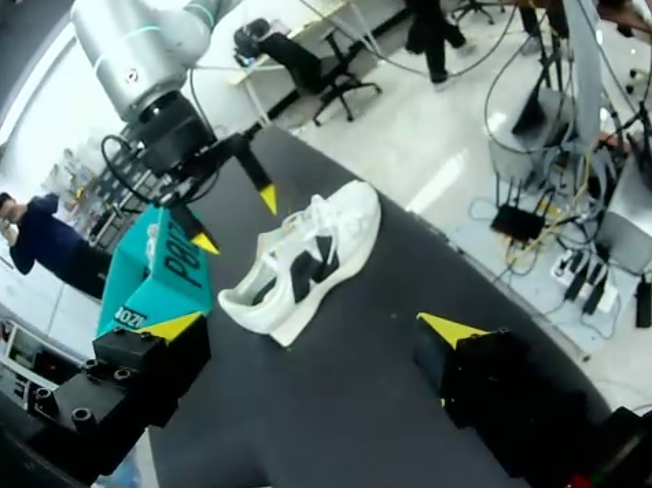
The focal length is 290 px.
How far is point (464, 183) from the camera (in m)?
1.293
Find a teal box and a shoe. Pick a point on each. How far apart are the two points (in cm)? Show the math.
Teal box: pixel (144, 296), depth ≈ 47.7 cm
Shoe: pixel (321, 247), depth ≈ 38.7 cm
Offset across the image ≈ 35.9 cm
Depth offset = 47.7 - 38.7 = 9.0 cm
Straight-line distance = √(offset across the image² + depth offset²) = √(35.9² + 9.0²) = 37.0 cm
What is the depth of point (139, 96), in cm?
24.7
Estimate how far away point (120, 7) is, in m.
0.214
